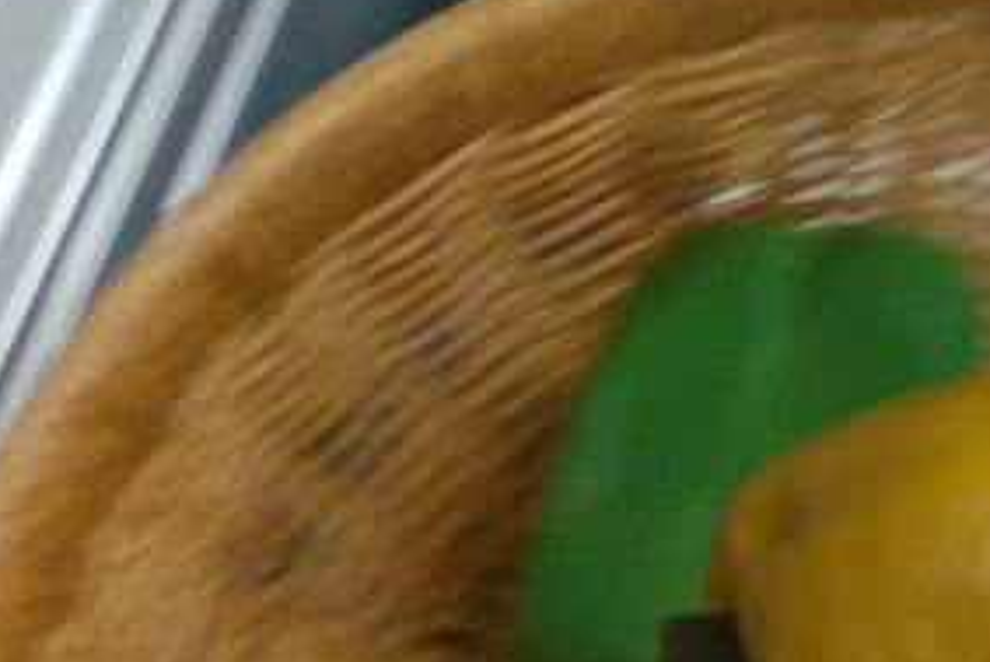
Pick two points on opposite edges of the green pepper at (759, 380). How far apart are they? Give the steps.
True size ≈ 8.4 cm
Edges: (514, 661), (893, 229)
Apparent size = √((893 − 514)² + (661 − 229)²) = 575 px
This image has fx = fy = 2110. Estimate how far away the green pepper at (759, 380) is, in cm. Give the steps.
Distance from the camera = focal length × true size / apparent size = 2110 × 8.4 / 575 = 30.8 cm
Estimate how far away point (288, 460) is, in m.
0.336
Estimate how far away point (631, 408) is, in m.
0.295
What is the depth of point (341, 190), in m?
0.319
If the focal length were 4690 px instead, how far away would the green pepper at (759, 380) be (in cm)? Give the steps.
Distance from the camera = focal length × true size / apparent size = 4690 × 8.4 / 575 = 68.5 cm
